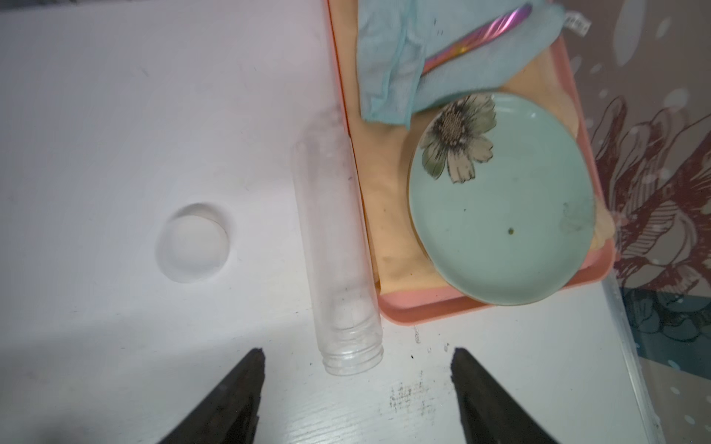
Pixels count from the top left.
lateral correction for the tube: Left.
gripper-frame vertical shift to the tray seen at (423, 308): 3.7 inches down.
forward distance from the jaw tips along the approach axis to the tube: 5.9 inches.
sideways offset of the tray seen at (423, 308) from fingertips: 2.5 inches to the right.
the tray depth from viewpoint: 9.7 inches.
